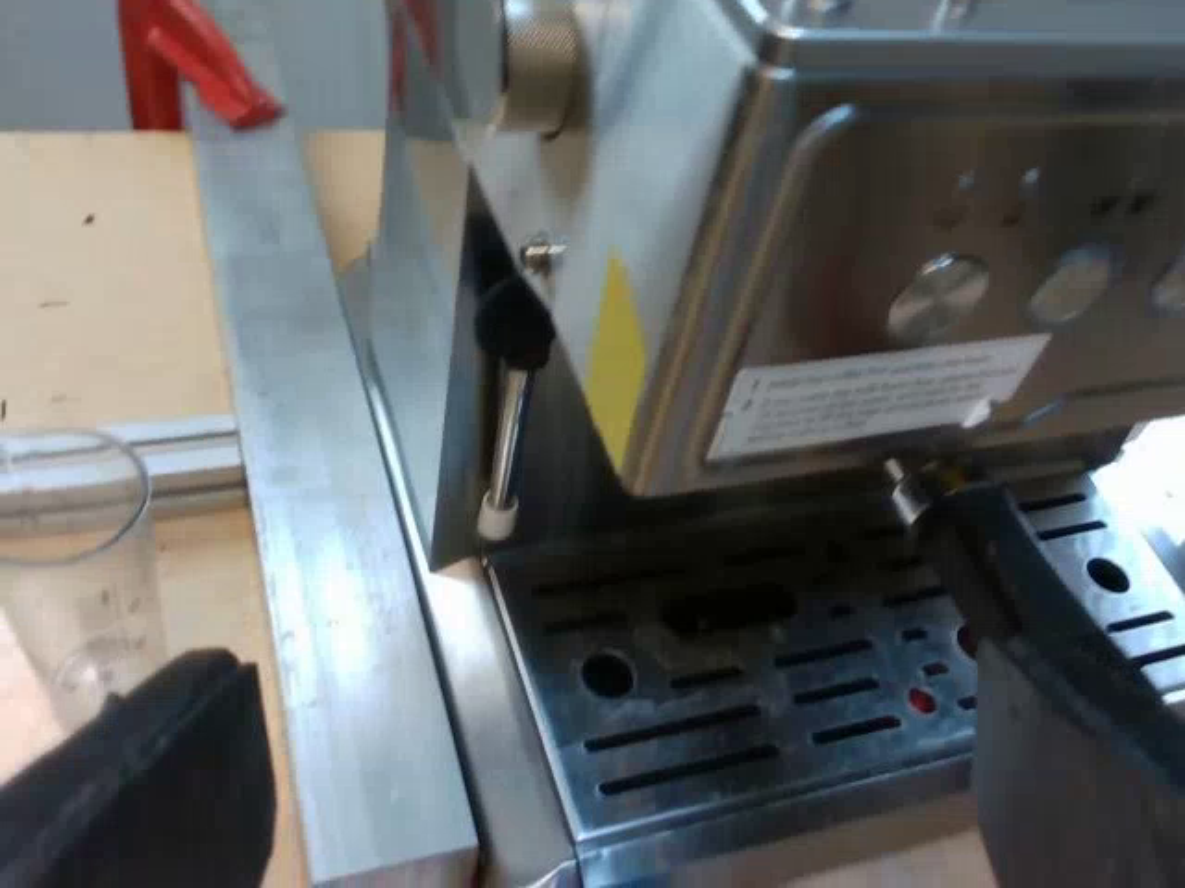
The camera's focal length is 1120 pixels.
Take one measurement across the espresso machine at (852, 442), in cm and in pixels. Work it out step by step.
True size ≈ 32.4 cm
Opposite edges: (384, 442), (1124, 442)
Size in pixels = 1124 − 384 = 740 px
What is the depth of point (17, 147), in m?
0.596
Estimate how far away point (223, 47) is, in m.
0.577
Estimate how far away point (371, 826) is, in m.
0.347
